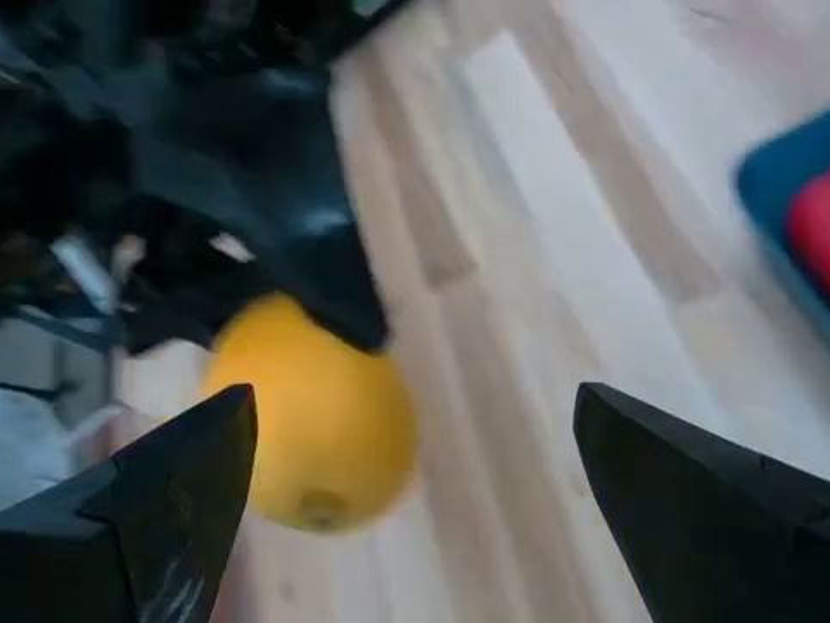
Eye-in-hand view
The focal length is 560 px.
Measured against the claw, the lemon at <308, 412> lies left.
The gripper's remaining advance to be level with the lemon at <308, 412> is 1.5 cm.
